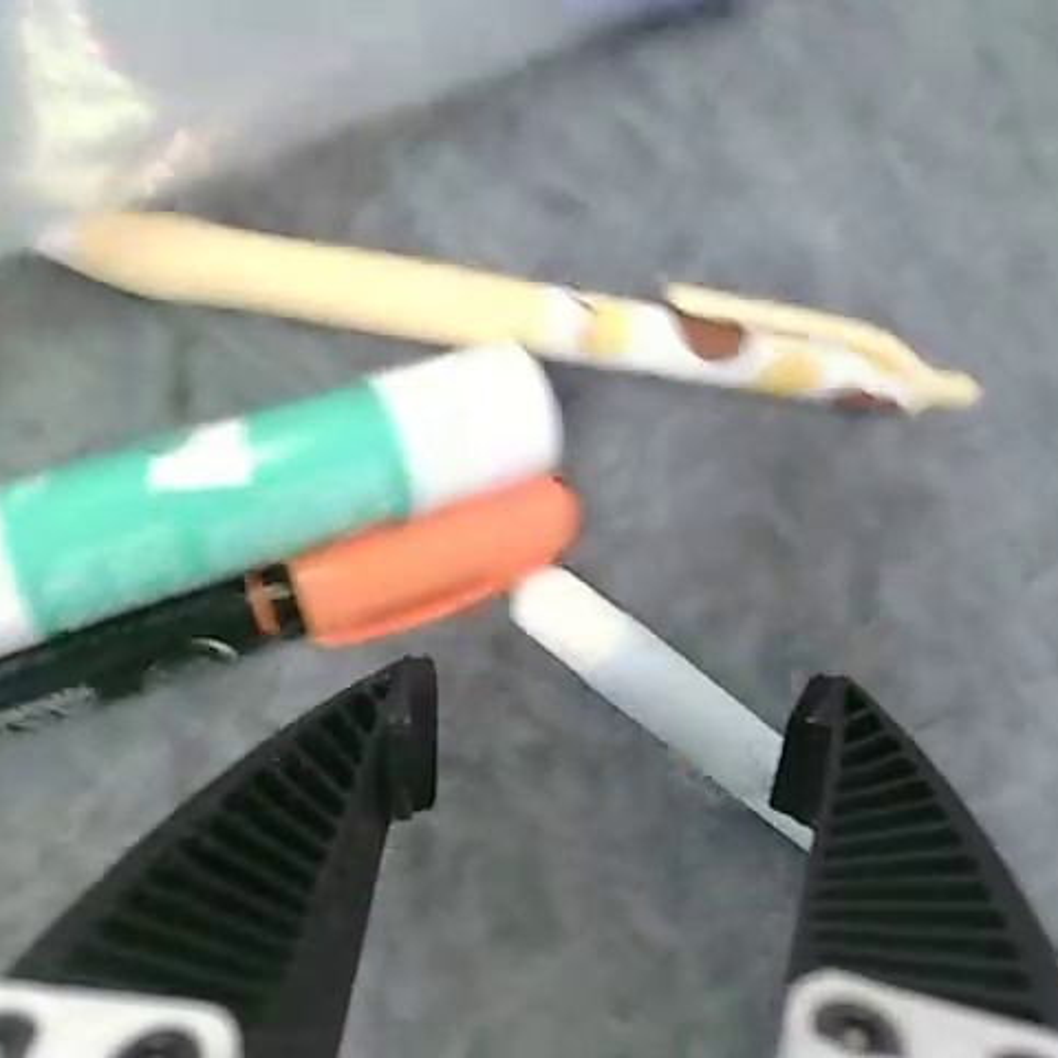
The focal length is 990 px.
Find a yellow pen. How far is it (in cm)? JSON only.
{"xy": [492, 311], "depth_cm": 14.9}
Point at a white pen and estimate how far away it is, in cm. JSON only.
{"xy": [668, 706], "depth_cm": 16.1}
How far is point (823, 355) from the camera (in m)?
0.163
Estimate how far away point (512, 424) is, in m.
0.138
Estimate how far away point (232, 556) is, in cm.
12.9
